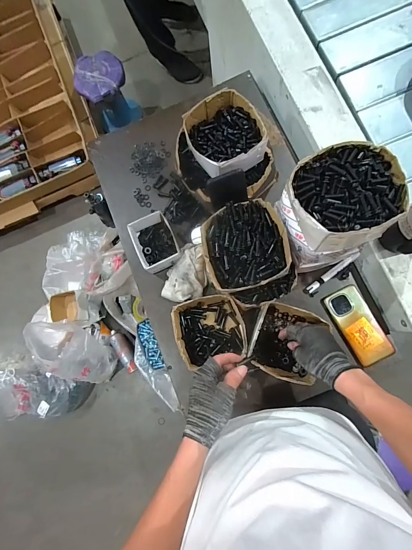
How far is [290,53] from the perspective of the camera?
0.668 m

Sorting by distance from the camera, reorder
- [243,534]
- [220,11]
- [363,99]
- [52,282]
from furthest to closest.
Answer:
[52,282] > [220,11] > [363,99] > [243,534]

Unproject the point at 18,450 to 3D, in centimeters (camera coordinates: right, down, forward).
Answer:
(-88.1, 82.3, 132.6)

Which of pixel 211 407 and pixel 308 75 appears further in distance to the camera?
pixel 308 75

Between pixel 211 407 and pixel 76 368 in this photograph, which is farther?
pixel 76 368

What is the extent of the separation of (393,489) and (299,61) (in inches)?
32.73

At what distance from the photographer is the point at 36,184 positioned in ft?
4.239

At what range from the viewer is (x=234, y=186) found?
0.572 m

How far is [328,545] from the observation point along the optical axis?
240 mm

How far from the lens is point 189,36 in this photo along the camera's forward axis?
5.074ft

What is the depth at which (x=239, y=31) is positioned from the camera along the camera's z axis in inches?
31.57

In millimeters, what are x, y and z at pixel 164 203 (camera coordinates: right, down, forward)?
(-106, -182, 721)

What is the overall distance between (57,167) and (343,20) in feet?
3.895

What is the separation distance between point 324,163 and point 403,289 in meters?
0.318

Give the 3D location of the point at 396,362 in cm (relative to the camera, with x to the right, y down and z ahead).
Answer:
(82.0, 37.8, 121.3)

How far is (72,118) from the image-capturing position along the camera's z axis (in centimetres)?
137.4

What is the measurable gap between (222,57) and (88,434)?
66.96 inches

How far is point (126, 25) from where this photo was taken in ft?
4.821

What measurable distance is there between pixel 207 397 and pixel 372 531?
0.745ft

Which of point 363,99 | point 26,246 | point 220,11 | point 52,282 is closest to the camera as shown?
point 363,99

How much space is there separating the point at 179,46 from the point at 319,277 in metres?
1.603

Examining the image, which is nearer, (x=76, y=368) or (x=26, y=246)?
(x=76, y=368)

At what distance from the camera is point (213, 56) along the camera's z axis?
112.8cm
